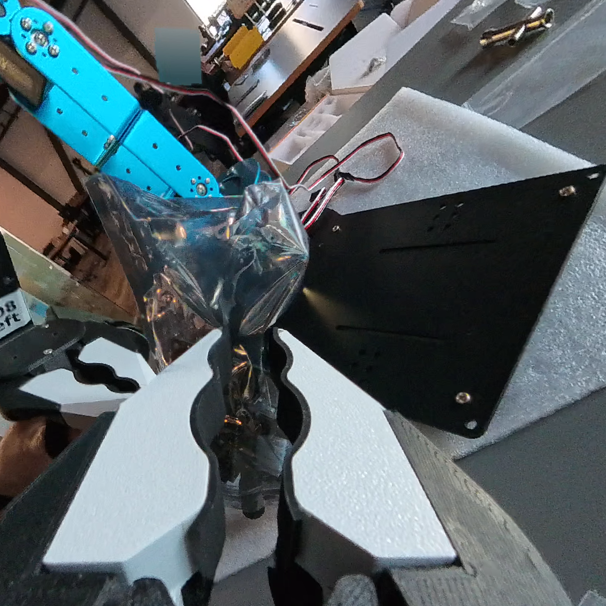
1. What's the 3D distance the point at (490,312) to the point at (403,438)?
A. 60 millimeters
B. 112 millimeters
B.
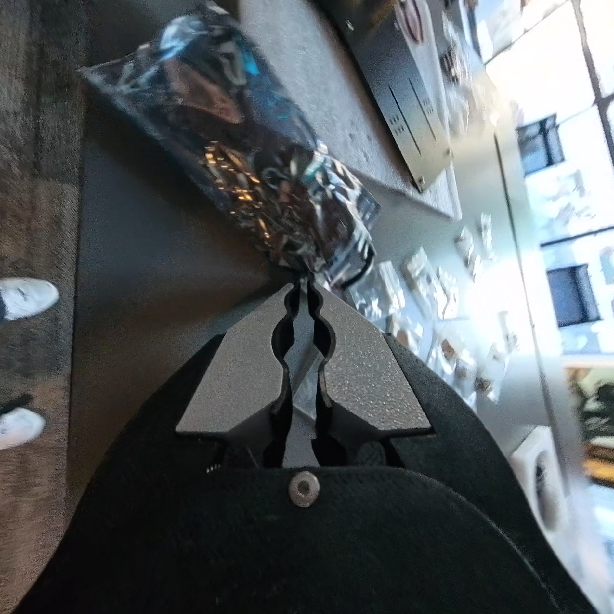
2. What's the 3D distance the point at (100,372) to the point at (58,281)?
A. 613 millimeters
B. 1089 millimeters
B.
